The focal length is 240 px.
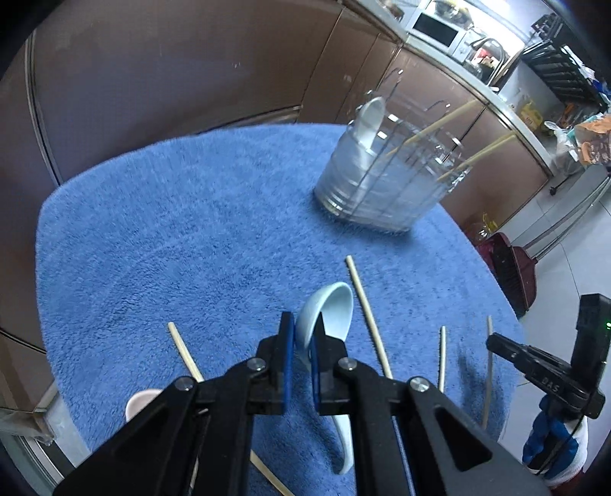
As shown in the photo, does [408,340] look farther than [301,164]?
No

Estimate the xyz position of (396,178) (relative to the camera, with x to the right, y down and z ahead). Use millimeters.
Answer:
(90, -76, 204)

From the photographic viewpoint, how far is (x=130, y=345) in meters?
0.128

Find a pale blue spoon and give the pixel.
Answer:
(328,305)

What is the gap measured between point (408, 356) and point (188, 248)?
0.745 feet

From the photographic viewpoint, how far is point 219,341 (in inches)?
6.17

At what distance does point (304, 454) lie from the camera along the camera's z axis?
12.7 centimetres

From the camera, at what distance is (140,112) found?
0.210 meters

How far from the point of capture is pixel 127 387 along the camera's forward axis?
11.2cm

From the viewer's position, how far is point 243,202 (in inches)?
9.08

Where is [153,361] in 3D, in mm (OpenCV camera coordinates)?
(-106, 74, 130)

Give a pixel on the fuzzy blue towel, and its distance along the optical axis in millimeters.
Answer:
[172, 229], 189 millimeters

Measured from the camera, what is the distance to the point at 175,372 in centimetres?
13.3

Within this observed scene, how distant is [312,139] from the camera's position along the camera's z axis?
0.347 m

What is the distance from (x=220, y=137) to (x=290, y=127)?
12.9cm

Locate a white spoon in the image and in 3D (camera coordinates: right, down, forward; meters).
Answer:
[370,118], at (0.065, -0.131, 0.188)

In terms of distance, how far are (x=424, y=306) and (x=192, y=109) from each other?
16.78 inches

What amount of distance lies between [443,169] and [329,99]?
0.592 meters

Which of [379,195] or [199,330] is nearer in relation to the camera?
[199,330]

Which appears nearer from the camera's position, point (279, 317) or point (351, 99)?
point (279, 317)

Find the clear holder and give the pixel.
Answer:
[382,183]
